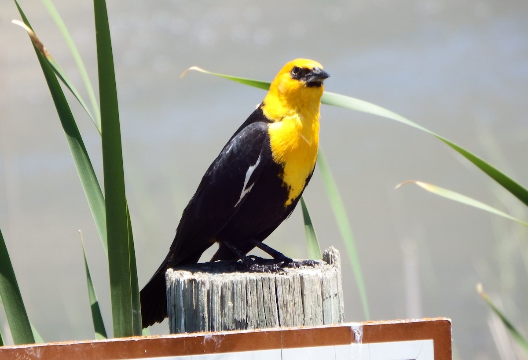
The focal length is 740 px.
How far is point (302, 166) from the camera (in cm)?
55.8
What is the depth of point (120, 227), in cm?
44.4
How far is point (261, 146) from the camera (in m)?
0.555
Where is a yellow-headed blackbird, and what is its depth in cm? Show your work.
Pixel: (250, 183)
Opposite edges: (144, 326), (324, 71)
Size in pixels = √((324 − 144)² + (326 − 71)²) = 312 px
Physical size ≈ 23.7 cm
Distance from the camera = focal length × physical size ÷ size in pixels = 740 × 23.7 ÷ 312 = 56.2 cm
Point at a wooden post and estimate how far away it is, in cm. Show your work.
Pixel: (254, 296)
Opposite edges: (167, 301), (341, 291)
Size in pixels = √((341 − 167)² + (301 − 291)²) = 174 px
Physical size ≈ 11.1 cm
Distance from the camera = focal length × physical size ÷ size in pixels = 740 × 11.1 ÷ 174 = 47.2 cm
